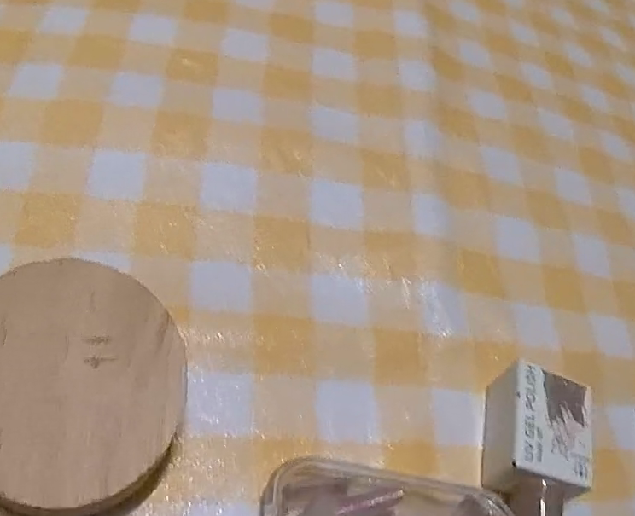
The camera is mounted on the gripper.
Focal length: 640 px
How far is the spot at (201, 380) from me, looking through this camera?
(A) 13 inches (B) 7 inches
(B) 7 inches
Depth of the spot at (370, 4) from the viewer?
(A) 3 inches (B) 12 inches (C) 6 inches (D) 24 inches
(B) 12 inches
Does the spot at (608, 464) lie beyond 20 inches of the camera?
(A) No (B) Yes
(A) No
Find how much deeper the spot at (630, 261) is than the spot at (503, 378) in this image.
(A) 3 inches (B) 5 inches
(A) 3 inches
How far is the spot at (43, 338) from where the picture was taken?
(A) 12 inches (B) 6 inches
(B) 6 inches
